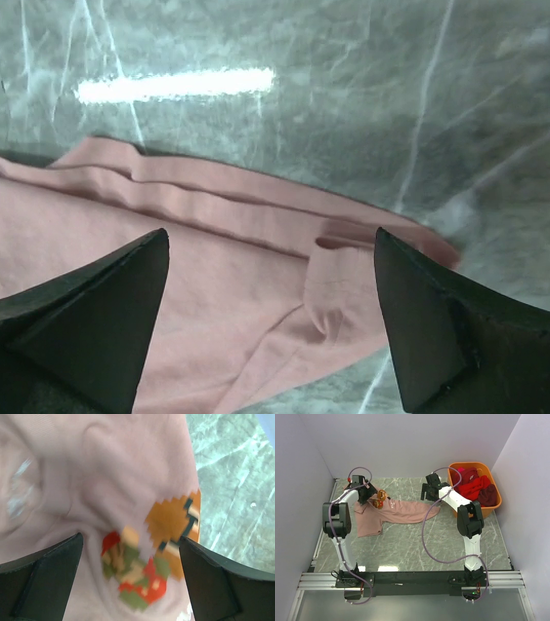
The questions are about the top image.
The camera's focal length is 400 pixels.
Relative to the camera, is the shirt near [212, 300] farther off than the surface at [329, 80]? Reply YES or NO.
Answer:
YES
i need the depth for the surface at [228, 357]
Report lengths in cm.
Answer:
That's 23.9 centimeters.
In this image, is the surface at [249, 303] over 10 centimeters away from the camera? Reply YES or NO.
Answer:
YES
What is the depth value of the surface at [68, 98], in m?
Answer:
Roughly 0.205 meters.
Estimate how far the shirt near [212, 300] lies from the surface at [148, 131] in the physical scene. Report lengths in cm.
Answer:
My estimate is 9.7 centimeters.
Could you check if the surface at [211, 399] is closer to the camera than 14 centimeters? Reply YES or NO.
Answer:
NO
